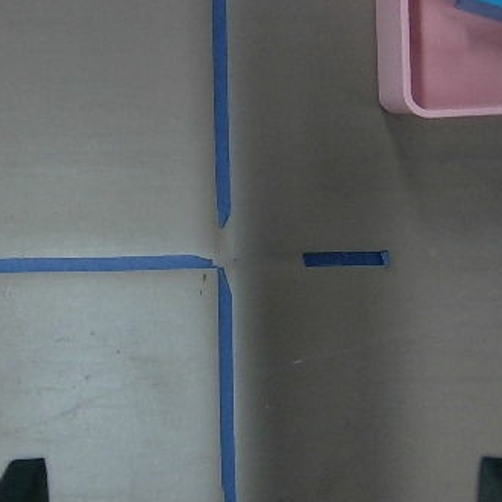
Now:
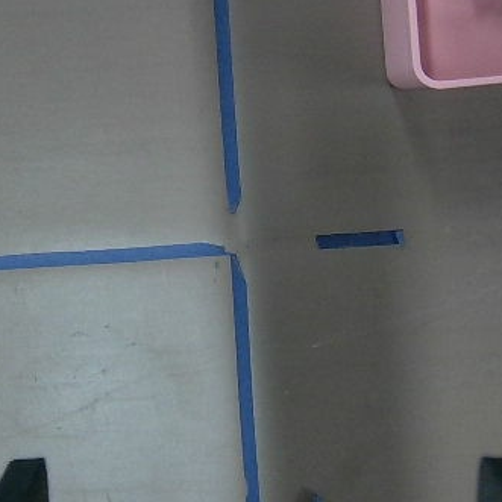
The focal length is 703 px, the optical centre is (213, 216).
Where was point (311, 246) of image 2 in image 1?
[298, 263]
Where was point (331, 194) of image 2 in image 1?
[320, 214]
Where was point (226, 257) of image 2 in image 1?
[214, 270]
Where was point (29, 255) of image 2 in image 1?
[19, 260]
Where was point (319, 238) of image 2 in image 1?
[306, 256]
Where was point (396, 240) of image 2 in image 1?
[382, 261]
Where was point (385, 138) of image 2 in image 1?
[376, 161]
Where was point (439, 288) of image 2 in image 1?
[421, 311]
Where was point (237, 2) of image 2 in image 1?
[236, 20]
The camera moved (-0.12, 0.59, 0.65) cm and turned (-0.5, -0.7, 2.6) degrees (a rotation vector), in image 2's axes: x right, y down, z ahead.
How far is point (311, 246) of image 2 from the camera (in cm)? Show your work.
In image 1: (298, 263)
Lens distortion: small
With the camera's turn undone = (298, 263) rotated by (0.5, 0.7, -2.6) degrees = (309, 253)
Disparity in y = 253 - 246 = 7 px, too small to triangulate
Depth ≈ 49.6 cm
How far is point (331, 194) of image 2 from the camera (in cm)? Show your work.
In image 1: (320, 214)
Lens distortion: small
With the camera's turn undone = (320, 214) rotated by (0.5, 0.7, -2.6) degrees = (328, 203)
Disparity in y = 203 - 194 = 9 px, too small to triangulate
Depth ≈ 49.3 cm
